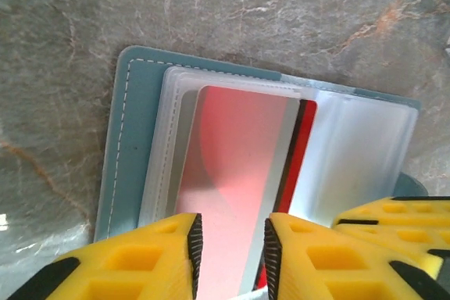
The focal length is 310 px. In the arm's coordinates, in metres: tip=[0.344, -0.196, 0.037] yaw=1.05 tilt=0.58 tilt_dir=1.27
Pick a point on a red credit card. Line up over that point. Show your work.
Red credit card: pixel (241, 151)
Going straight down, the gripper lands at: (203, 196)
Gap right in the image ~ 0.015 m
Gap up in the image ~ 0.013 m
Image right, in the arm's axes = (cos(yaw), sin(yaw)) = (cos(1.05), sin(1.05)) = (0.498, 0.867)
Image up, in the arm's axes = (-sin(yaw), cos(yaw)) = (-0.867, 0.498)
Move = gap right * image right + gap up * image up = 0.015 * (0.498, 0.867) + 0.013 * (-0.867, 0.498) = (-0.004, 0.019) m
Target = tip + move = (0.344, -0.196) + (-0.004, 0.019) = (0.340, -0.177) m
Length of the move = sqrt((-0.004)**2 + 0.019**2) = 0.019 m
Lined up already (within 0.02 m)? 0.019 < 0.02, so yes
